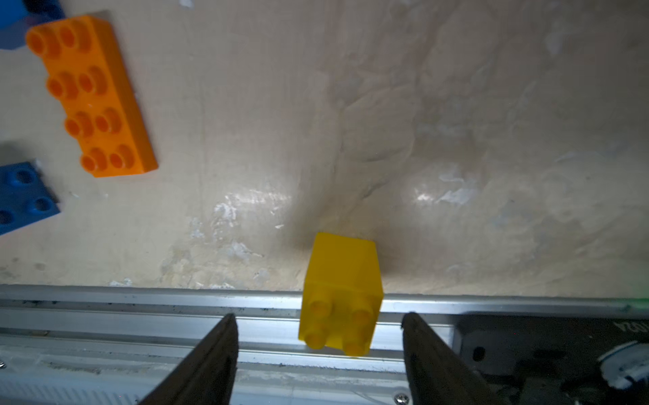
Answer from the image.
[request] Counting pixel columns from the left edge, does the long orange lego brick at x=75, y=44 come before the middle column?
[reply] yes
[request] If you nudge a selection box from the long orange lego brick at x=75, y=44 to the yellow lego brick at x=343, y=289 on this image using arrow keys, do you press left or right?
[reply] right
[request] If pixel rows were numbered from the bottom of the photo upward, which of the long orange lego brick at x=75, y=44 or the yellow lego brick at x=343, y=289 would sit on a higher-numbered row?
[reply] the long orange lego brick
